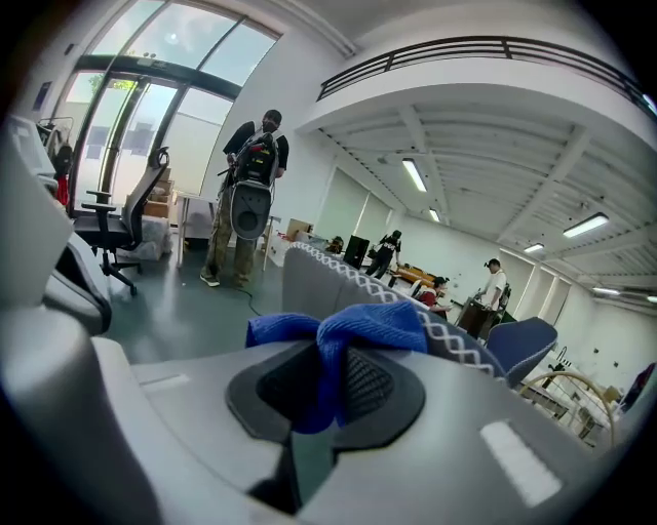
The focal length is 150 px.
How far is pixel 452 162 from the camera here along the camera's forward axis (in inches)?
76.91

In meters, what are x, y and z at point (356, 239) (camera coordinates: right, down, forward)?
(0.702, -0.567, 4.221)

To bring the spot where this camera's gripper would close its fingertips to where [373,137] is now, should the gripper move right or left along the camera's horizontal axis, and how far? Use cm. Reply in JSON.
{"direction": "right", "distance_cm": 74.7}

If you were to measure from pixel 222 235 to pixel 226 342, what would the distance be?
0.897 metres

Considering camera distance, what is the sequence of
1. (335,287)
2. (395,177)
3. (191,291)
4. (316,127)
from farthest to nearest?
1. (395,177)
2. (316,127)
3. (191,291)
4. (335,287)

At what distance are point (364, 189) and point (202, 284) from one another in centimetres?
444.5

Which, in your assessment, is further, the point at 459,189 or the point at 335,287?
the point at 459,189

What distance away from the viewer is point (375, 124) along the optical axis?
6.229 ft

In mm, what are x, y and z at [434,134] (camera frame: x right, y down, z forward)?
(1442, -1749, 1569)

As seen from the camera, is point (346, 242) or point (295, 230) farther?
point (346, 242)

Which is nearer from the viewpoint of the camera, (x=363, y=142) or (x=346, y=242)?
(x=363, y=142)

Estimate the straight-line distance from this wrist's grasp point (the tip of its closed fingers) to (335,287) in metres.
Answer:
0.048

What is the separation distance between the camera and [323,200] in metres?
3.398

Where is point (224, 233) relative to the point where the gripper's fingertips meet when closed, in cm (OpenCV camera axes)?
(-93.3, -28.8, 109.1)

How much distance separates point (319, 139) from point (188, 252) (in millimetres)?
3053

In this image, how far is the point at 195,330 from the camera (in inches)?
29.37

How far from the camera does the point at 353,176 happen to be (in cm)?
367.6

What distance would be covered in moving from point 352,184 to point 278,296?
3.560 meters

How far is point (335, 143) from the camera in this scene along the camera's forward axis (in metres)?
2.857

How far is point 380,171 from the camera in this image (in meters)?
3.591

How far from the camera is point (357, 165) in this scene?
356.4 centimetres

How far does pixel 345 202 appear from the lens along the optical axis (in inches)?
158.01

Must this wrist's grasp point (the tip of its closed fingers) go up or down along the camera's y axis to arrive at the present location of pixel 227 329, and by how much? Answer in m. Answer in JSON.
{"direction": "down", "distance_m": 0.420}

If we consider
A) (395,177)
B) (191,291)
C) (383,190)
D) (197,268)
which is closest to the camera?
(191,291)

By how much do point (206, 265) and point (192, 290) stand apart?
0.276m

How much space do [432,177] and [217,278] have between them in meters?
3.936

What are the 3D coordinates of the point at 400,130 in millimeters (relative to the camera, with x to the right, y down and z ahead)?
(1044, -1945, 1815)
